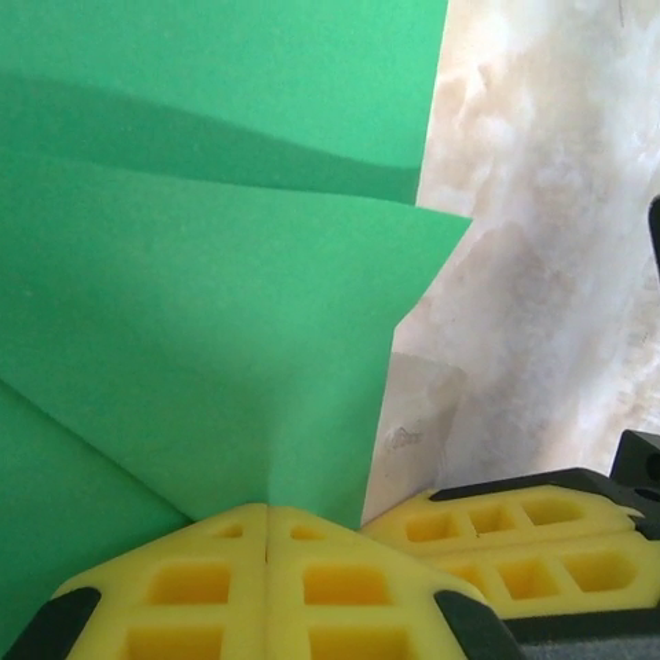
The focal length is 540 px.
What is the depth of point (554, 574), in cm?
7.9
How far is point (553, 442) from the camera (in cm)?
17.5
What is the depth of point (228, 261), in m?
0.072
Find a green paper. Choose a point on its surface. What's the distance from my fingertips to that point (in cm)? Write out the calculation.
Where the fingertips would meet: at (268, 532), depth ≈ 9.4 cm
Green paper: at (200, 326), depth ≈ 7.2 cm
Forward = object depth − fingertip depth = 7.2 − 9.4 = -2.2 cm
Right of the fingertips ≈ -0.9 cm
Down from the fingertips ≈ -3.5 cm
Straight-line distance = √(forward² + right² + down²) = √((-2.2)² + (-0.9)² + (-3.5)²) = 4.2 cm
